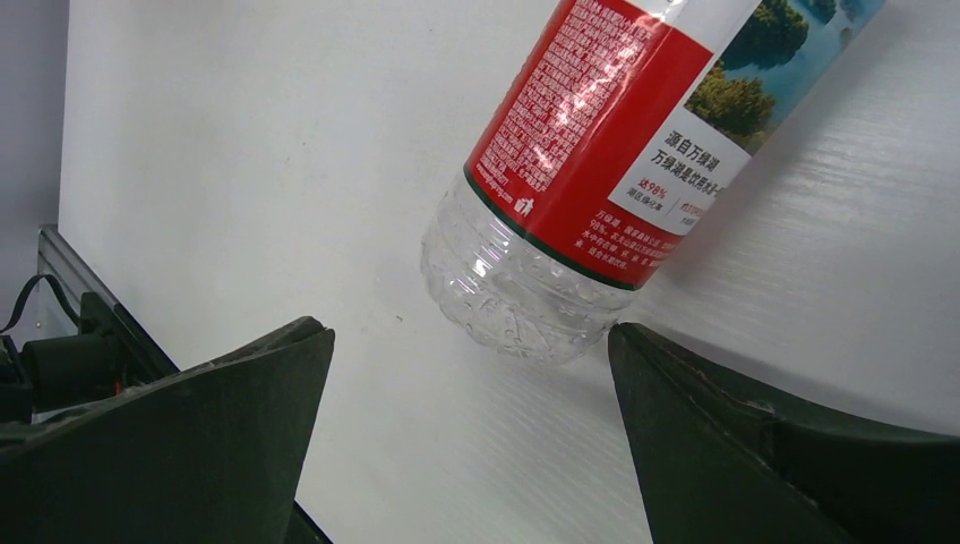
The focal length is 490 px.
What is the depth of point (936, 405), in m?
0.120
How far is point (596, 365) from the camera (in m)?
0.174
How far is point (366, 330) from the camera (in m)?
0.248
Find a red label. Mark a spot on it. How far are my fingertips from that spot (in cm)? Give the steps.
Where the fingertips would meet: at (468, 330), depth ≈ 14.9 cm
Red label: at (611, 70), depth ≈ 10.2 cm
Forward = object depth − fingertip depth = 10.2 − 14.9 = -4.7 cm
Right of the fingertips ≈ 3.1 cm
Down from the fingertips ≈ -6.0 cm
Total distance = √(forward² + right² + down²) = √((-4.7)² + 3.1² + (-6.0)²) = 8.2 cm
